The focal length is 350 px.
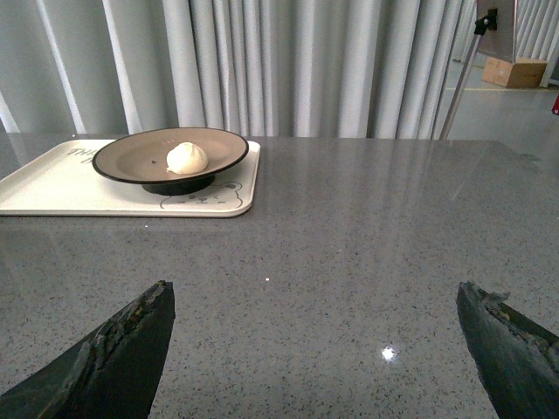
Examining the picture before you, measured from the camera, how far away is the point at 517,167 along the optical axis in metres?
0.600

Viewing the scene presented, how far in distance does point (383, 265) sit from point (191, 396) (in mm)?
225

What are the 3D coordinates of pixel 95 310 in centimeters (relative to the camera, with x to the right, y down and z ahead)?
(-16.6, 8.7, 31.0)

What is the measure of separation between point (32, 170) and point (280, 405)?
1.812ft

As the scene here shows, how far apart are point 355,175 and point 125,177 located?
34.7 centimetres

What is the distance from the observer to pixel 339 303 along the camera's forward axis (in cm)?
31.9

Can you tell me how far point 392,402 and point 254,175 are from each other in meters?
0.374

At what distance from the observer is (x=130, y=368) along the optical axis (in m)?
0.076

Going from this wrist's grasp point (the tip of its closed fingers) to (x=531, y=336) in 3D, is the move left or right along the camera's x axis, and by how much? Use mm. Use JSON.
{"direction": "right", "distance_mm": 47}

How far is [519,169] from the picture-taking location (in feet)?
1.945

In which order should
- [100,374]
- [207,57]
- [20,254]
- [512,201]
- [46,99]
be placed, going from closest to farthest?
1. [100,374]
2. [20,254]
3. [512,201]
4. [207,57]
5. [46,99]

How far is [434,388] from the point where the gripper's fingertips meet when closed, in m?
0.207

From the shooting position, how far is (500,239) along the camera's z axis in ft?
1.350

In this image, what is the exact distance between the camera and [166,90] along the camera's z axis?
72.3cm

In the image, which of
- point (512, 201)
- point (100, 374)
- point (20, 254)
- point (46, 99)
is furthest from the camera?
point (46, 99)

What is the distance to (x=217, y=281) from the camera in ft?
1.127

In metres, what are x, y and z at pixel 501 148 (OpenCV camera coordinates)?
(0.437, -0.128, 0.678)

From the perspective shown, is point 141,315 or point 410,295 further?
point 410,295

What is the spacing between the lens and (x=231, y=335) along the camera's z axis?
0.941 ft

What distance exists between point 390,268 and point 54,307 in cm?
32.6

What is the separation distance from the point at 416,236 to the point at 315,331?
193mm

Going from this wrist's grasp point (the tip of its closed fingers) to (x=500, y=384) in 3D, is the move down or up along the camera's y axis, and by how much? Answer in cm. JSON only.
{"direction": "down", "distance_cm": 1.8}

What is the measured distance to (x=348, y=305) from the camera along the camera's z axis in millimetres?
318

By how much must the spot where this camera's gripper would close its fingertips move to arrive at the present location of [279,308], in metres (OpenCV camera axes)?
(-0.009, 0.063, 0.213)

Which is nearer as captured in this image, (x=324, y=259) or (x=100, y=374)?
(x=100, y=374)

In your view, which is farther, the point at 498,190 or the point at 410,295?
the point at 498,190

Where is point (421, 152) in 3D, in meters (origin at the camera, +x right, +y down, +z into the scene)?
(0.270, -0.117, 0.661)
